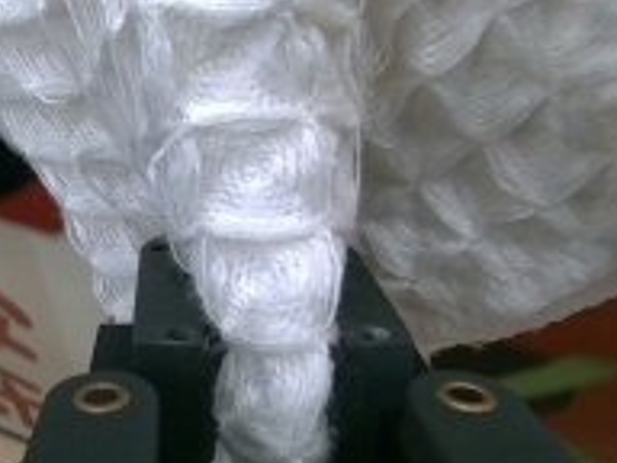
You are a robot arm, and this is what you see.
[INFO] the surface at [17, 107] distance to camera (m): 0.089
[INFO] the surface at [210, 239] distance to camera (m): 0.076
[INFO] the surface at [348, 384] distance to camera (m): 0.079
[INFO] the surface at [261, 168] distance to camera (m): 0.075
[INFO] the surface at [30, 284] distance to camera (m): 0.196
